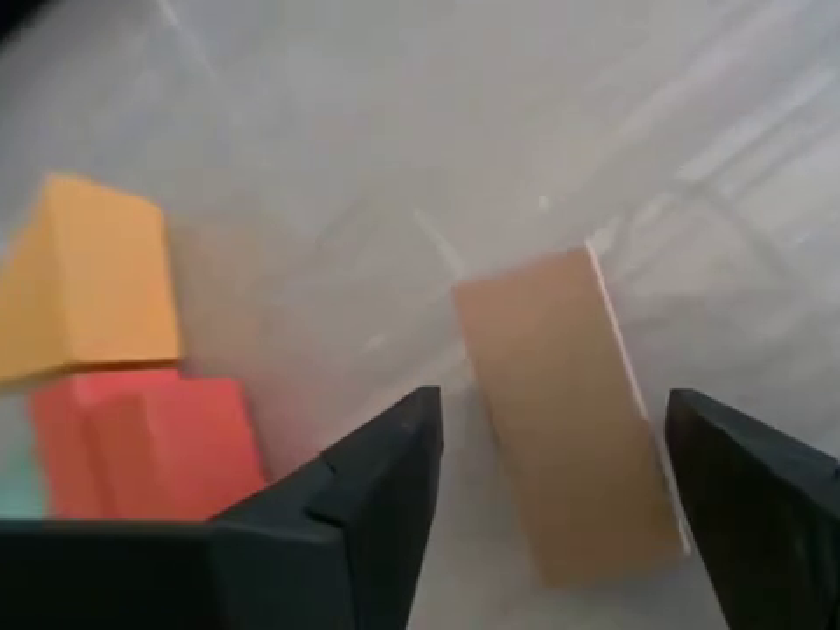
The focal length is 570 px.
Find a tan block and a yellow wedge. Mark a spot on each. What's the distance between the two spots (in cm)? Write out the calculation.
Tan block: at (569, 412), depth: about 11.3 cm
Yellow wedge: at (79, 287), depth: about 12.2 cm
Difference across the image: about 10.8 cm
Depth difference = 12.2 - 11.3 = 0.9 cm
Distance = sqrt(difference across the image^2 + depth difference^2) = sqrt(10.8^2 + 0.9^2) = 10.8 cm
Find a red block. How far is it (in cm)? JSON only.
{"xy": [146, 445], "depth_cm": 11.2}
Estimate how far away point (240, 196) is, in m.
0.148
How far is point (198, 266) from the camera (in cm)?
14.9
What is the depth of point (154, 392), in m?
0.116
